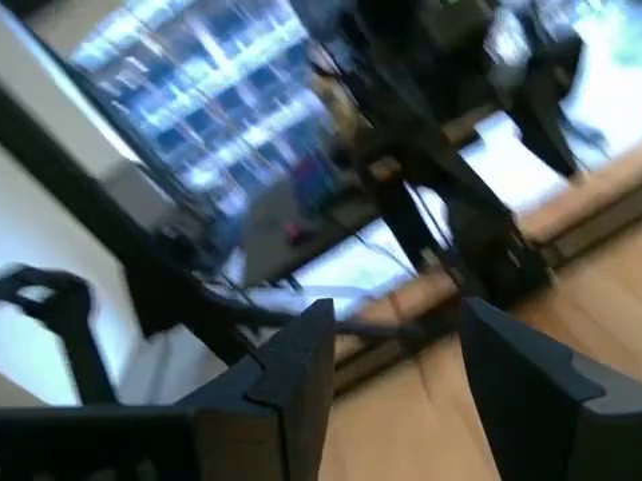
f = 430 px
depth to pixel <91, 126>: 3.20 m.
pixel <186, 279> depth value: 0.53 m.
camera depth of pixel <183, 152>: 3.72 m.
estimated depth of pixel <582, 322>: 0.51 m.
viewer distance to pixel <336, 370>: 0.68 m.
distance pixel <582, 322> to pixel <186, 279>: 0.49 m.
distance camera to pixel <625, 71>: 2.57 m.
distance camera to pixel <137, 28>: 3.36 m.
